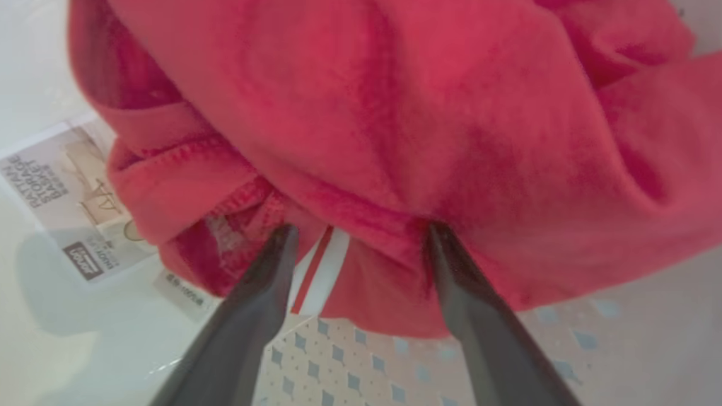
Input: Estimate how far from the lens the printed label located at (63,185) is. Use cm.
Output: 14.2 centimeters
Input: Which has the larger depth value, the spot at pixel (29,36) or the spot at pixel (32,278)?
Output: The spot at pixel (32,278)
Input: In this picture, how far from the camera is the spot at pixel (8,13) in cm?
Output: 12.0 centimeters
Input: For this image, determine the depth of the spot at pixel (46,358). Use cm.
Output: 15.4 centimeters
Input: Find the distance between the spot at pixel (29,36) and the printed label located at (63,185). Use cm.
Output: 5.7 centimeters
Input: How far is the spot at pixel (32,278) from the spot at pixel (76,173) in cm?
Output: 5.2 centimeters
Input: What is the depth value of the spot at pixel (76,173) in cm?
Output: 14.2 centimeters
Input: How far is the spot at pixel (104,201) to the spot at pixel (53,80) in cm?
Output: 4.9 centimeters
